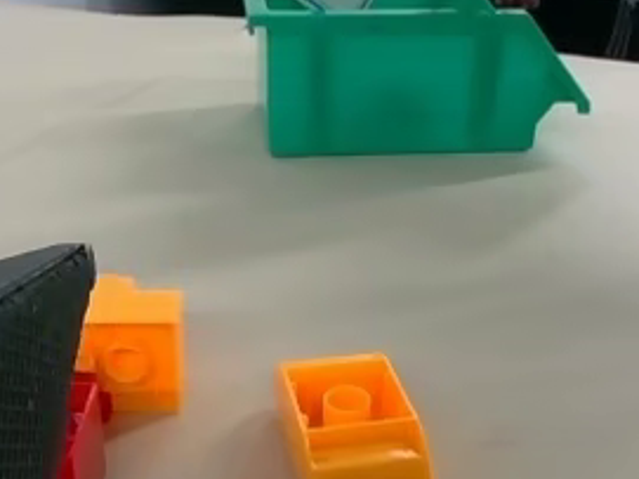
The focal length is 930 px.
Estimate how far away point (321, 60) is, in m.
0.45
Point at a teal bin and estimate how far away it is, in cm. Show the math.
Pixel: (477, 62)
Edge pixels: (262, 64), (562, 64)
Size in pixels = 562 − 262 = 300 px
Actual size ≈ 14.6 cm
Distance = focal length × actual size / size in pixels = 930 × 14.6 / 300 = 45.3 cm
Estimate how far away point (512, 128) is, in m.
0.48
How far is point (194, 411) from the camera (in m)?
0.27
